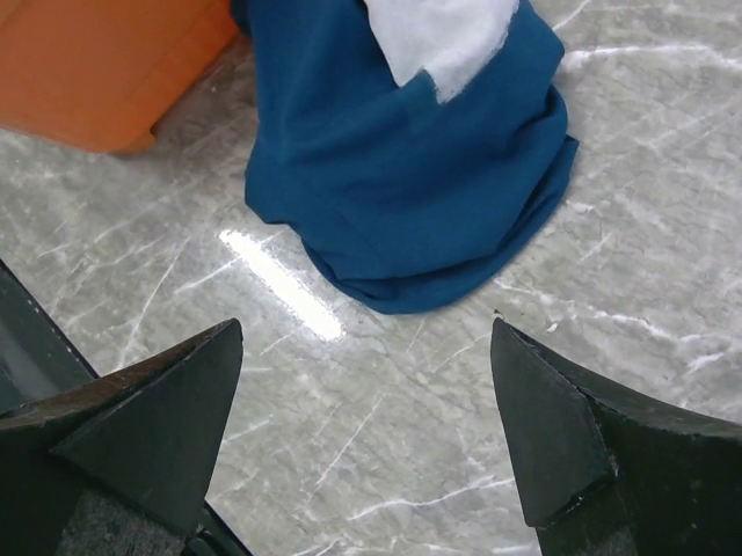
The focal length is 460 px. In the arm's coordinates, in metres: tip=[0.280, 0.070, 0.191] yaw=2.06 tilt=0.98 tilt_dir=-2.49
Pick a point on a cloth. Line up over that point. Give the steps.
Cloth: pixel (415, 162)
Going straight down, the gripper lands at: (436, 321)
Offset right in the image ~ -0.003 m
Offset up in the image ~ 0.097 m
Image right, in the arm's axes = (cos(yaw), sin(yaw)) = (cos(2.06), sin(2.06)) = (-0.470, 0.883)
Image up, in the arm's axes = (-sin(yaw), cos(yaw)) = (-0.883, -0.470)
Move = offset right * image right + offset up * image up = -0.003 * (-0.470, 0.883) + 0.097 * (-0.883, -0.470) = (-0.084, -0.048) m
New position = tip + move = (0.280, 0.070) + (-0.084, -0.048) = (0.196, 0.022) m
Length of the move = sqrt((-0.084)**2 + (-0.048)**2) = 0.097 m
Already lined up (within 0.02 m)? 0.097 >= 0.02, so no
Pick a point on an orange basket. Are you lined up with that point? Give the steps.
Orange basket: pixel (94, 70)
Going straight down, the gripper lands at: (436, 321)
Offset right in the image ~ -0.206 m
Offset up in the image ~ 0.164 m
Image right, in the arm's axes = (cos(yaw), sin(yaw)) = (cos(2.06), sin(2.06)) = (-0.470, 0.883)
Image up, in the arm's axes = (-sin(yaw), cos(yaw)) = (-0.883, -0.470)
Move = offset right * image right + offset up * image up = -0.206 * (-0.470, 0.883) + 0.164 * (-0.883, -0.470) = (-0.048, -0.259) m
New position = tip + move = (0.280, 0.070) + (-0.048, -0.259) = (0.232, -0.189) m
Length of the move = sqrt((-0.048)**2 + (-0.259)**2) = 0.263 m
Lined up (within 0.02 m)? 0.263 >= 0.02, so no
